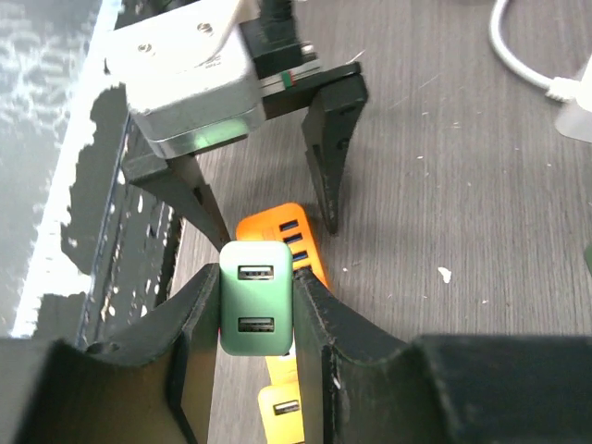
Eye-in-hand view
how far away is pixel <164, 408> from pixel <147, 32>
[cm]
About 11.6 cm.
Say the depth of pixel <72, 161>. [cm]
About 34.6 cm.
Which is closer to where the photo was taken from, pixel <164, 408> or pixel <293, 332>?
Pixel <164, 408>.
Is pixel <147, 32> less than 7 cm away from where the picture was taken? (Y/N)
N.
